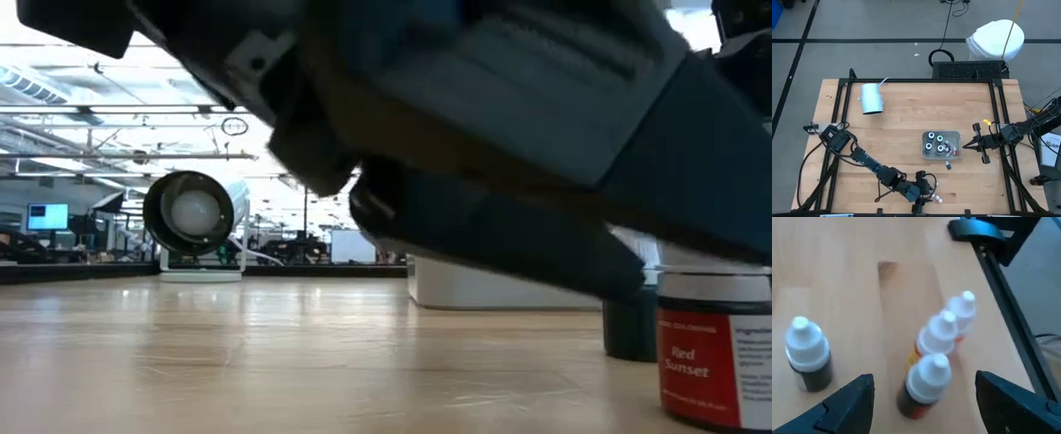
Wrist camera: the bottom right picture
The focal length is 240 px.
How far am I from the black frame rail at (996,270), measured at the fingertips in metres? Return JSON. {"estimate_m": 0.150}
